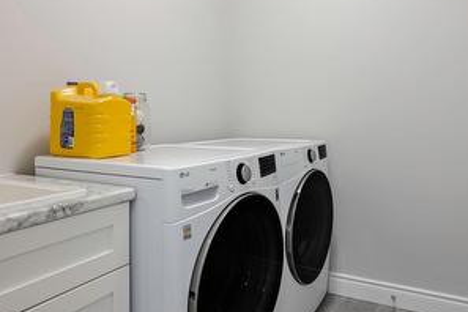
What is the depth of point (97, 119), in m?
1.414
